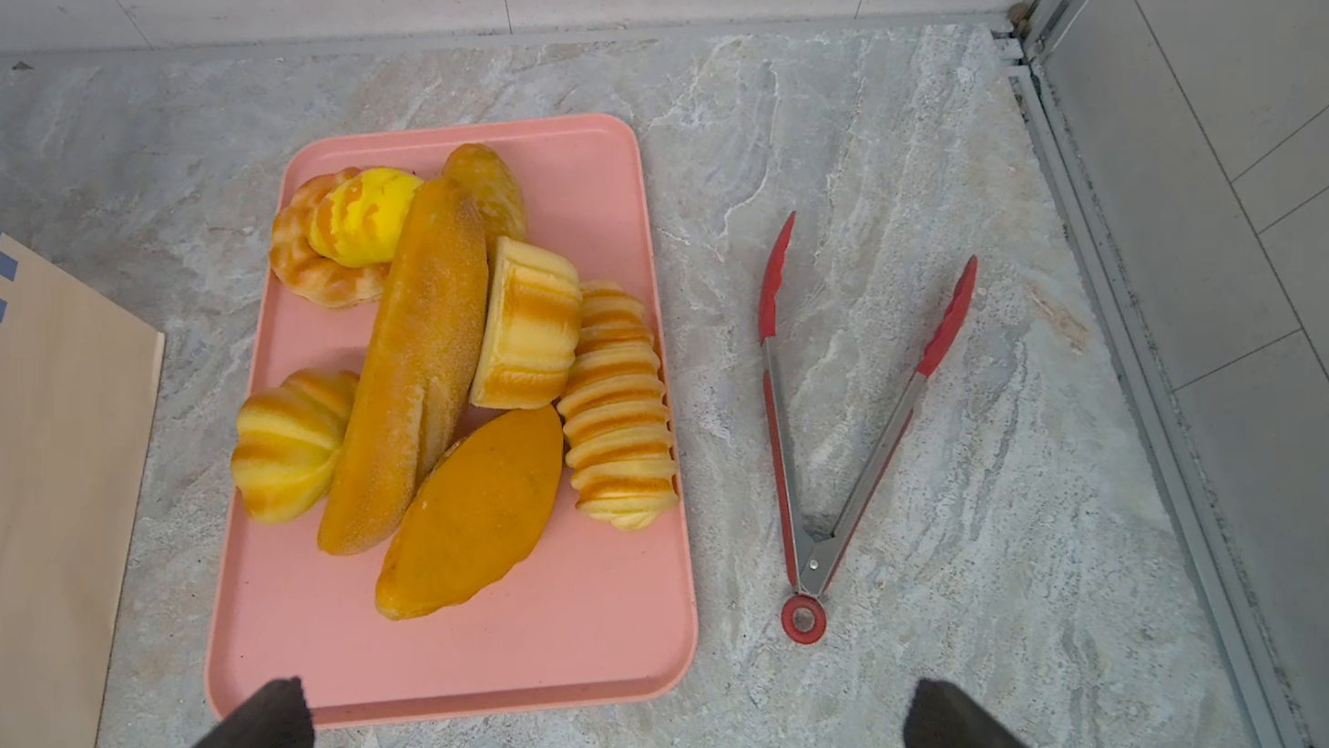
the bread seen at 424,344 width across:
5.4 cm
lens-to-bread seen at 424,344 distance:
31.0 cm
